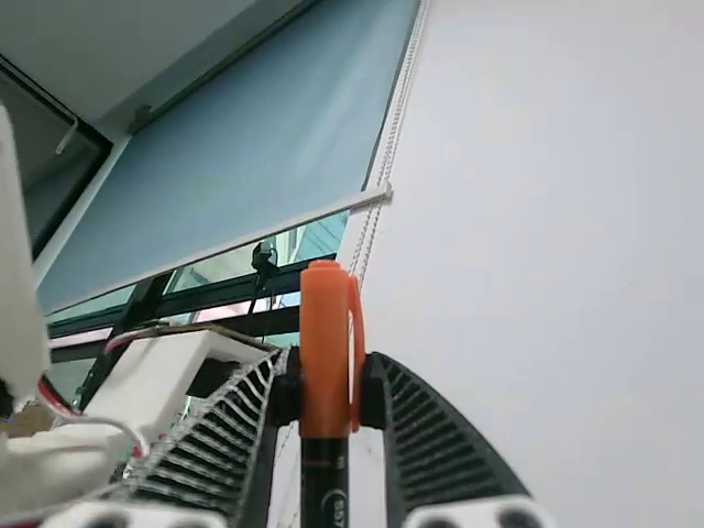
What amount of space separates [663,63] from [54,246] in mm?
1741

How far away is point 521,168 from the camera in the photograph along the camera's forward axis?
27.79 inches

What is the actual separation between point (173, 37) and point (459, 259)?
1.458 metres

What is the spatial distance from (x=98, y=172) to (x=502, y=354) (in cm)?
176.9

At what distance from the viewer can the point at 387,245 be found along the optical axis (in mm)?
784

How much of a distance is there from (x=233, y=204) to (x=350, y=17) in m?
0.673

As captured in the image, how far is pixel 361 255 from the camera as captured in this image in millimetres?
802

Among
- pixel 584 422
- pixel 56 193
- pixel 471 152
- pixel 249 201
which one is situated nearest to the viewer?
pixel 584 422

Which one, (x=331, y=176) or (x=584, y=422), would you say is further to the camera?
(x=331, y=176)

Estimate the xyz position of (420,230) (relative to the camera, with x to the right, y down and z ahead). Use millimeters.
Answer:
(88, -52, 758)

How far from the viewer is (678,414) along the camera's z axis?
16.83 inches

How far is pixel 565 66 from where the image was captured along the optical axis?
779mm

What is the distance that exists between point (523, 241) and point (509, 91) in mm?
323

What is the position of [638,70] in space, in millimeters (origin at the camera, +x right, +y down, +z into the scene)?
(377, -266, 682)

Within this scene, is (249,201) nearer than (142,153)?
Yes

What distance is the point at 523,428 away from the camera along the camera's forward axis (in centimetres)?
49.8

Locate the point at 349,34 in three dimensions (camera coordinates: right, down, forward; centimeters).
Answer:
(-3.7, -61.6, 133.2)

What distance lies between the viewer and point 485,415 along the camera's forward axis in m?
0.530

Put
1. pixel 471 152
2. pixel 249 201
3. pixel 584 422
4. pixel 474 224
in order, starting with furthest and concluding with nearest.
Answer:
pixel 249 201
pixel 471 152
pixel 474 224
pixel 584 422

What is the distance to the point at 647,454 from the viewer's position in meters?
0.422

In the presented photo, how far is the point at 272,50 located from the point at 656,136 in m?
1.296

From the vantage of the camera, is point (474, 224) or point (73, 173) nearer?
point (474, 224)

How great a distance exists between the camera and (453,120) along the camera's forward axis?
0.869 metres
